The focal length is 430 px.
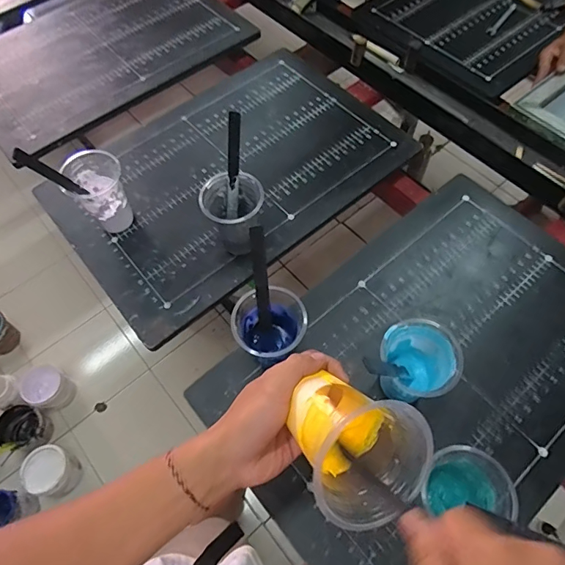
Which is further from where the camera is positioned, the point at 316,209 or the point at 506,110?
the point at 506,110

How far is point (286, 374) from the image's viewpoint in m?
0.355

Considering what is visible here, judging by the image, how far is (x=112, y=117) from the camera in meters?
0.850

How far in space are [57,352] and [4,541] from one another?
1300 millimetres

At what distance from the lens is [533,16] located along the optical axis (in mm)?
935

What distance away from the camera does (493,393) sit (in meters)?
0.579

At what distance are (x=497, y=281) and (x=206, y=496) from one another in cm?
52.9

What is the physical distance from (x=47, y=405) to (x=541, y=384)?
131.1 cm

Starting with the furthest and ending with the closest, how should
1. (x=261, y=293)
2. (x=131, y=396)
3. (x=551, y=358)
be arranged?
(x=131, y=396) → (x=551, y=358) → (x=261, y=293)

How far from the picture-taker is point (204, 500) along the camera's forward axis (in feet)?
1.127

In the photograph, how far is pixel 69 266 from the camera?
1.648 metres

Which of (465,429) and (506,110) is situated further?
(506,110)

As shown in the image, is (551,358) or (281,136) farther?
(281,136)

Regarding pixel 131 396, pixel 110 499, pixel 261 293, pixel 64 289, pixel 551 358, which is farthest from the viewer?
pixel 64 289

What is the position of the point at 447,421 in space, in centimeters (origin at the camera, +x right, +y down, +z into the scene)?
(22.2, 18.7, 58.5)

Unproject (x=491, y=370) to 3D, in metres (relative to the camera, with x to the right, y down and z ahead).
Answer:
(0.286, 0.121, 0.595)

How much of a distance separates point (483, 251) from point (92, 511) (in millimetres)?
624

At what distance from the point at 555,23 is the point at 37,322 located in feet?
6.049

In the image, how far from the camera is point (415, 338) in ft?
1.780

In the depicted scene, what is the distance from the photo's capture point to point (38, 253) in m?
1.636

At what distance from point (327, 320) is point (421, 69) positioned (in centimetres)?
57.3

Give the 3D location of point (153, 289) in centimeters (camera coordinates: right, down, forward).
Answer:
(-20.1, 1.0, 67.0)

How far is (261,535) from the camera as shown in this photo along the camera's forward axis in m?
1.204
